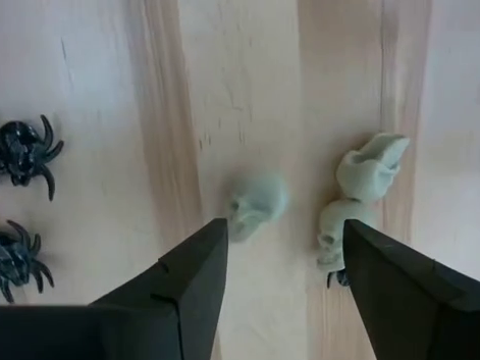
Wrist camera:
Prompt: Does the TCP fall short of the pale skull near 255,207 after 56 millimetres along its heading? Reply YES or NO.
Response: NO

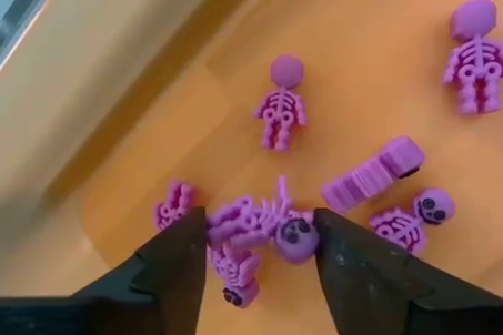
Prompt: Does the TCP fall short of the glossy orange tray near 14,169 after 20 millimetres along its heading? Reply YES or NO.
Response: YES

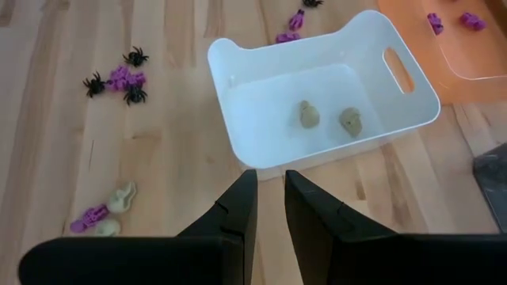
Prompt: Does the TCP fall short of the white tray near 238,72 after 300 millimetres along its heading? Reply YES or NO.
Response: NO

